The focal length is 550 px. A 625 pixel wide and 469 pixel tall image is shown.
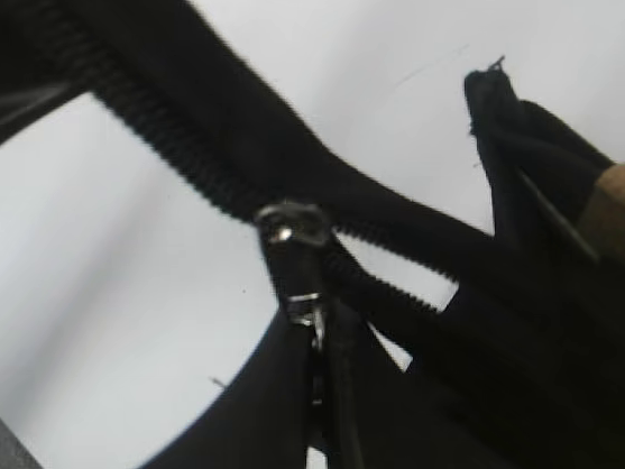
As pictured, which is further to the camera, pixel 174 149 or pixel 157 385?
pixel 157 385

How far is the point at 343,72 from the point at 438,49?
0.059m

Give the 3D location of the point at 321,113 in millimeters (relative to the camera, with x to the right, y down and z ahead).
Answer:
(6, -76, 342)

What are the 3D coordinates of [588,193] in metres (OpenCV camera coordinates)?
(0.055, -0.008, 0.109)

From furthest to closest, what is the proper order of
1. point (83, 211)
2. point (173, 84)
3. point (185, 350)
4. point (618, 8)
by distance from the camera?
point (83, 211)
point (185, 350)
point (618, 8)
point (173, 84)

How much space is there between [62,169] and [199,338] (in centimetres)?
19.2

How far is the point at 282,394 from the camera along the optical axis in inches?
3.14

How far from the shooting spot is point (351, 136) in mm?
330

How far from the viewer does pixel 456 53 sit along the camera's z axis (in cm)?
31.2

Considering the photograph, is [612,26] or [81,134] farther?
[81,134]

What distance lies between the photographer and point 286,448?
67 mm

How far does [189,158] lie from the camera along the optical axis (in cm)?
8.7

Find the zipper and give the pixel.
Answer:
(292, 231)

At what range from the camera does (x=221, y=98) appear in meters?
0.089

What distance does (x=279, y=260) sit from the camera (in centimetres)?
9.8

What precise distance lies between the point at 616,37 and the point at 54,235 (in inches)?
15.49

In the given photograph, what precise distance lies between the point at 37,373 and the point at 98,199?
130 millimetres

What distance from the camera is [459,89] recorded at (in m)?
0.307
